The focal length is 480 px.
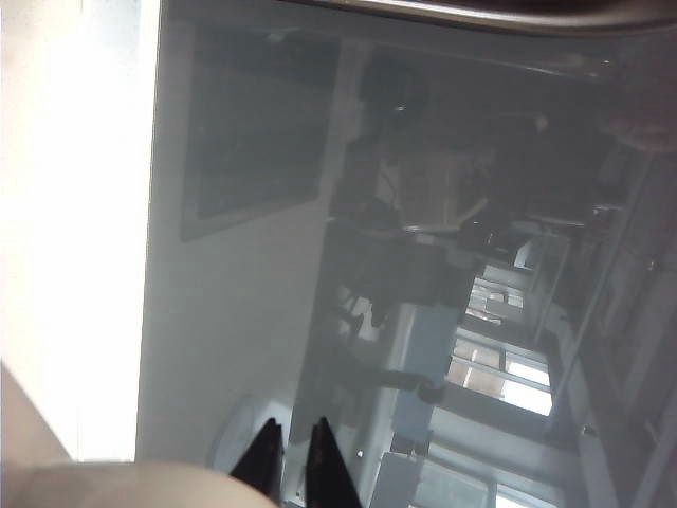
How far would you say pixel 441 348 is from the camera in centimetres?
35.0

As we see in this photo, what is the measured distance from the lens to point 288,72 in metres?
0.341

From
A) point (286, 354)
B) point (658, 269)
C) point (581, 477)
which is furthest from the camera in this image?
point (286, 354)

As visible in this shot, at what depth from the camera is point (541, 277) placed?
0.315 meters

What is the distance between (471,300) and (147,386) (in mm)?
316

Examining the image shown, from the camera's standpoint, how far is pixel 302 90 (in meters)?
0.341

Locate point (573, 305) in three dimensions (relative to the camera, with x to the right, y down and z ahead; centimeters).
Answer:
(14.8, 3.4, 31.2)

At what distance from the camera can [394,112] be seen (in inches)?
12.70

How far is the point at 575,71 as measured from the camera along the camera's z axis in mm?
281

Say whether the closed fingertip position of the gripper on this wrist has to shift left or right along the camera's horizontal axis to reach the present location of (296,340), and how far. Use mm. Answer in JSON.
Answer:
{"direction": "left", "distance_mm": 30}

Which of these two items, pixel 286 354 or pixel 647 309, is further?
pixel 286 354

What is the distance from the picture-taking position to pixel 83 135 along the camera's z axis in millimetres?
385

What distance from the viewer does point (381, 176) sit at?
1.101 feet

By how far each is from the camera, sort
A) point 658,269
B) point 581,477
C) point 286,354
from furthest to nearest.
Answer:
point 286,354 > point 581,477 > point 658,269

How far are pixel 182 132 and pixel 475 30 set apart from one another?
228mm

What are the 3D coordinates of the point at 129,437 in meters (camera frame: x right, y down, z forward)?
(-0.208, 0.179, 0.468)

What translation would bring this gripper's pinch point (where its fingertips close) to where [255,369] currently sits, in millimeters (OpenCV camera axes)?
(-67, 63, 316)

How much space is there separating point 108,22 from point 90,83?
0.157 feet

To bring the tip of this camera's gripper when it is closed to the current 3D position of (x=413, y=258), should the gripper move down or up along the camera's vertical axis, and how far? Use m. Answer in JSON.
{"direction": "up", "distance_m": 0.033}

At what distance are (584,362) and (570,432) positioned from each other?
2.08 inches

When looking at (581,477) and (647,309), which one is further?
(581,477)

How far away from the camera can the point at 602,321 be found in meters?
0.308

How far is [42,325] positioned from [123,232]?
0.102 meters

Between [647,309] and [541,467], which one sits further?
[541,467]

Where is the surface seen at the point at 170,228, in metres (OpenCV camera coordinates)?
(-0.146, -0.021, 0.407)

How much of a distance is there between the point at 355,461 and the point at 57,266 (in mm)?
295

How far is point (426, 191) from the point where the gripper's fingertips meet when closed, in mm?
253
